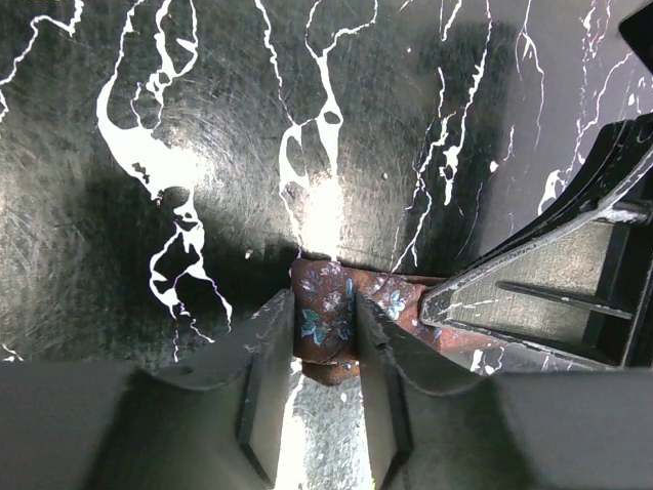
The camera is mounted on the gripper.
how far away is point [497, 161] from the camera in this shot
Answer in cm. It's 19.8 cm away.
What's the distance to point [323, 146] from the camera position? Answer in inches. Point [323, 146] sits about 5.7 in away.
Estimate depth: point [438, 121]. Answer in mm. About 171 mm from the camera.
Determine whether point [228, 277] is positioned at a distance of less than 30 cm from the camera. Yes
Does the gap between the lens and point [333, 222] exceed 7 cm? Yes
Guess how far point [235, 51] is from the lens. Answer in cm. Its depth is about 12.2 cm.
